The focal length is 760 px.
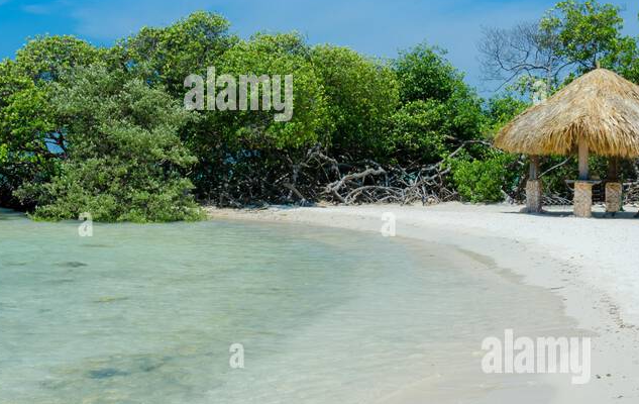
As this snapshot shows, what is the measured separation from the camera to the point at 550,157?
22.9 metres

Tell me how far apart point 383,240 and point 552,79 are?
13.1m

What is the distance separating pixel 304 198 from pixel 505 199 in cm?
576

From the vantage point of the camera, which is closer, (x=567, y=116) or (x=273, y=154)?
(x=567, y=116)

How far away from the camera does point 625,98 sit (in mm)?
17813

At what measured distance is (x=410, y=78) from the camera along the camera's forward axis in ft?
81.9

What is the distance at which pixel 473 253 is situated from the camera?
13320 millimetres

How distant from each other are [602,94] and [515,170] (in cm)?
461

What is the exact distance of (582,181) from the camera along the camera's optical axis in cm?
1761

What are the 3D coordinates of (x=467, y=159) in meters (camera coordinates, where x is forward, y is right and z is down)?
(23.31, 4.37, -1.31)

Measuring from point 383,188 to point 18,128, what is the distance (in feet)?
35.7

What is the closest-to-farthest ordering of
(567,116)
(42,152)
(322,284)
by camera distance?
(322,284), (567,116), (42,152)

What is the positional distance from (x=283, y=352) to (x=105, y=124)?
13675mm

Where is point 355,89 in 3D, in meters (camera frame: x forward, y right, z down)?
(22.42, 1.04, -3.32)

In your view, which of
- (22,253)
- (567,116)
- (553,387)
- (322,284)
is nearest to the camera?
(553,387)

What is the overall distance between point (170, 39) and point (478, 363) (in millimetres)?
17648

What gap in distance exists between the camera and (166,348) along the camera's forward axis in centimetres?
714

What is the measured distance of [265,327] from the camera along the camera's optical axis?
8043 millimetres

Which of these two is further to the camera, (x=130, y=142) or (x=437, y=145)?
(x=437, y=145)

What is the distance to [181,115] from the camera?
19.7 meters

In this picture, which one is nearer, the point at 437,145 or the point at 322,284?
the point at 322,284

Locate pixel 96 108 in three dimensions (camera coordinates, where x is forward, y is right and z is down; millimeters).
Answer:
(19156, -5784, -2411)

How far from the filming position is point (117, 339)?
743 cm
